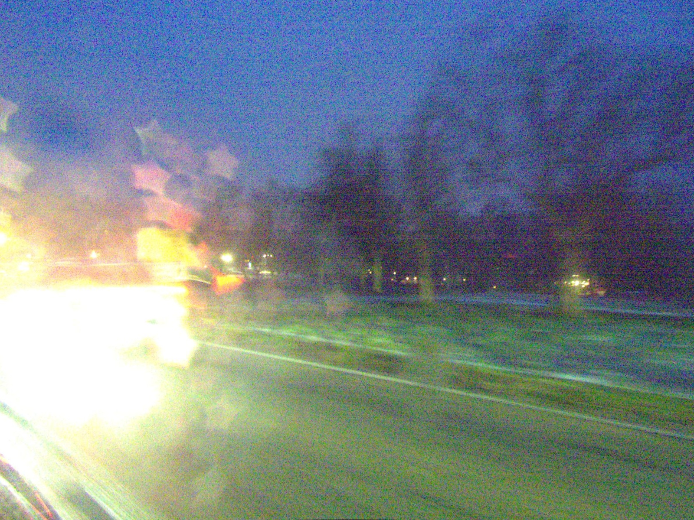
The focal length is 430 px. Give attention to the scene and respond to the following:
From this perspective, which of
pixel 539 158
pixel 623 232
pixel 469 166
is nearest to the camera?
pixel 539 158

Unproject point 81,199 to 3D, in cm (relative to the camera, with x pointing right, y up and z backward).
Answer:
(-815, 180, -1342)

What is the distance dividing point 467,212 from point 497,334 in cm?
510

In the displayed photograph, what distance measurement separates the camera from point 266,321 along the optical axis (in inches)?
465

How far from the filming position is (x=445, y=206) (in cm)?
1452

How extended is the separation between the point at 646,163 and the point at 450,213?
6.46m

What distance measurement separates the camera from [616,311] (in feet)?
49.1

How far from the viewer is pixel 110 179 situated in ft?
45.2

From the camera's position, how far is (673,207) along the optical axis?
12.9 m

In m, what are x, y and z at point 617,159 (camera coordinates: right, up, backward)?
(7.58, 2.75, -12.00)

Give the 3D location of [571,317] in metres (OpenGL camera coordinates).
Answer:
(6.20, -1.54, -11.86)

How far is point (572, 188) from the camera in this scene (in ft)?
41.6

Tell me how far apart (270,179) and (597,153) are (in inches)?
1252

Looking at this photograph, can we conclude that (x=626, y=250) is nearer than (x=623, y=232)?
No

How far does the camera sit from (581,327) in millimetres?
10361

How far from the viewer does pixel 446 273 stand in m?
69.2

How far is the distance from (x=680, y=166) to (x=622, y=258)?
58.1 feet

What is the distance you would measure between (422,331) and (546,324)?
3.16 metres

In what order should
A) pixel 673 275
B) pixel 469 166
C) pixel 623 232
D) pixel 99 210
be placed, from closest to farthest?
pixel 99 210 < pixel 469 166 < pixel 623 232 < pixel 673 275

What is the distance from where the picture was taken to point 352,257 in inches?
1235

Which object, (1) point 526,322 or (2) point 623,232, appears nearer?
(1) point 526,322

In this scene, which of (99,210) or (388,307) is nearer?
(99,210)

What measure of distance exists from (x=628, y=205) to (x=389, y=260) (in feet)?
78.7
